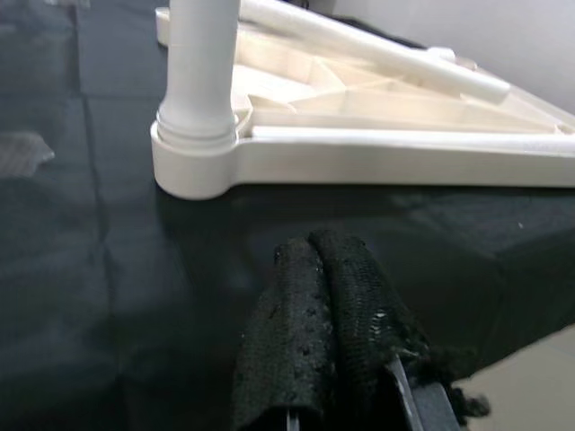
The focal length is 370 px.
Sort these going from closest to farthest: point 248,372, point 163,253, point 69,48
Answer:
point 248,372 → point 163,253 → point 69,48

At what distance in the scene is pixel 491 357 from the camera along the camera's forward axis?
300mm

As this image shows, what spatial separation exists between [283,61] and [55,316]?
1.269 ft

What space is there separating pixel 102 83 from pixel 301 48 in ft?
0.78

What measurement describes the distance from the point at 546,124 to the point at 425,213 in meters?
0.26

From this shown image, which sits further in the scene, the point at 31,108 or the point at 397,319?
the point at 31,108

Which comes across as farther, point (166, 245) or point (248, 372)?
point (166, 245)

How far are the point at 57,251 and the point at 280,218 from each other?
128 mm

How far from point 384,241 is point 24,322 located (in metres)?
0.20

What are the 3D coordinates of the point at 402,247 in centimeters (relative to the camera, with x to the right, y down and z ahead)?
(7.7, 2.0, 24.8)

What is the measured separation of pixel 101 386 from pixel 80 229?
0.09m

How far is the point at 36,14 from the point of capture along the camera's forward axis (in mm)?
457

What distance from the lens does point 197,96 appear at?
20.2 centimetres

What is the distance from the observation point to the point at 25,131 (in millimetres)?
265

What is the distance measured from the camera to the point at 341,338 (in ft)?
0.20

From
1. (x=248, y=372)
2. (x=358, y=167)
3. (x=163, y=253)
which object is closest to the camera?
(x=248, y=372)

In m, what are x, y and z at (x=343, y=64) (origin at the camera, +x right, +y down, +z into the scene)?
(0.067, -0.192, 0.452)

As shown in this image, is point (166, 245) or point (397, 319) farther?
point (166, 245)

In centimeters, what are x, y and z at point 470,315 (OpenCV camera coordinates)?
(13.1, 7.1, 26.5)

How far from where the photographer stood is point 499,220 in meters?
0.30

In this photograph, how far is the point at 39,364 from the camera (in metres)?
0.15

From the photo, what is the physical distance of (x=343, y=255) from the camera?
0.248 feet

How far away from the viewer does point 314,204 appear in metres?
0.26
